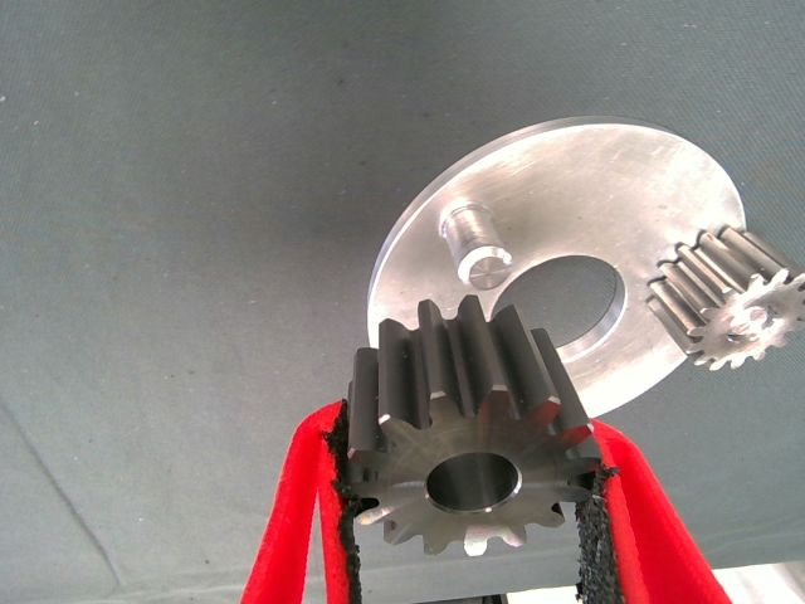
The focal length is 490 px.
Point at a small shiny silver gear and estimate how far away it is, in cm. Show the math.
Pixel: (727, 301)
Opposite edges: (681, 245), (775, 346)
Apparent span = √((775 - 681)² + (346 - 245)²) = 138 px
Physical span ≈ 4.4 cm
Depth = focal length · physical span / apparent span = 490 · 4.4 / 138 = 15.6 cm
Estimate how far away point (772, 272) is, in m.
0.140
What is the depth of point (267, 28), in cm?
11.5
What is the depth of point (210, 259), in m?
0.151
